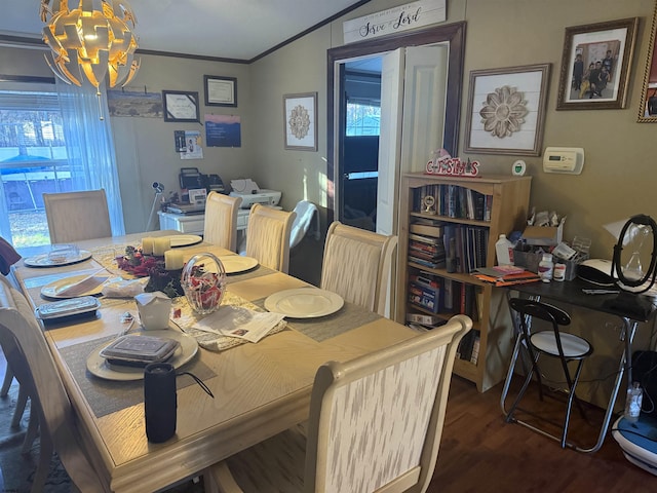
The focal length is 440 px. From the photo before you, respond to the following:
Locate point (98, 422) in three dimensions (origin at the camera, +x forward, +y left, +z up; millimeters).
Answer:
(1008, 522, -399)

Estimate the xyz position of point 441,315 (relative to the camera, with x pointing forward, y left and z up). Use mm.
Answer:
(2693, -687, -420)

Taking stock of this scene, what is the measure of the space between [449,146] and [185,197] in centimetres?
244

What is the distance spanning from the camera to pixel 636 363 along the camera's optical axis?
6.81 ft

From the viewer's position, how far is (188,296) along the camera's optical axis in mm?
1604

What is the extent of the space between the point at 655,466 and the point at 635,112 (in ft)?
5.05

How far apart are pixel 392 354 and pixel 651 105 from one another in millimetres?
1906

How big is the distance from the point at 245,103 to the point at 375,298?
3.16 metres

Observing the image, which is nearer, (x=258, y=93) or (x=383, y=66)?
(x=383, y=66)

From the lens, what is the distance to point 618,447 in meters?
2.04

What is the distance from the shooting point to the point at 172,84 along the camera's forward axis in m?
3.90

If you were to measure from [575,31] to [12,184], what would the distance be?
3942 millimetres

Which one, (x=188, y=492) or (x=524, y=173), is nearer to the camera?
(x=188, y=492)

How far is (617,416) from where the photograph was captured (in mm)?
2238

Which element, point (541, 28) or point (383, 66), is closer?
point (541, 28)

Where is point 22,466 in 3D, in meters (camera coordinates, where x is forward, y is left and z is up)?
(1.88, 1.30, -0.93)

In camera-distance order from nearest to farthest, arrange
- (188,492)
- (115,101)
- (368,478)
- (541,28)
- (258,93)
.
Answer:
(368,478) < (188,492) < (541,28) < (115,101) < (258,93)

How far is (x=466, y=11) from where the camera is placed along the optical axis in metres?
2.56

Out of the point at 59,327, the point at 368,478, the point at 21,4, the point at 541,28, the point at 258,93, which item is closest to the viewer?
the point at 368,478

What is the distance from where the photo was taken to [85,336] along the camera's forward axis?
1447 mm

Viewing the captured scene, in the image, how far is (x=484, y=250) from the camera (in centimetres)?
245

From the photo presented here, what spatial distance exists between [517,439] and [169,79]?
12.2ft

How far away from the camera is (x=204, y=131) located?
4.16m
